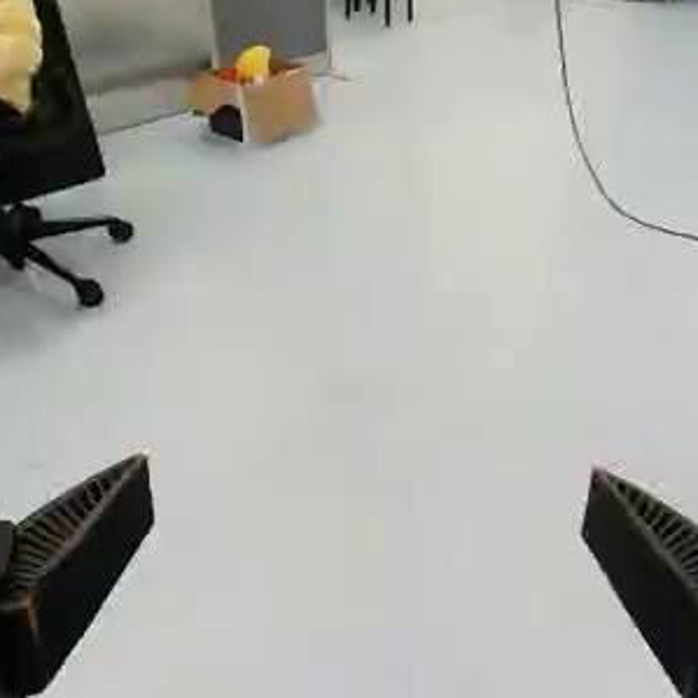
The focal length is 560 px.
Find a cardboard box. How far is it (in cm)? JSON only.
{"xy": [276, 108], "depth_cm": 252.8}
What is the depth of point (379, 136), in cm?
271.0
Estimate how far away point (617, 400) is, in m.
1.420
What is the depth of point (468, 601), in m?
1.022
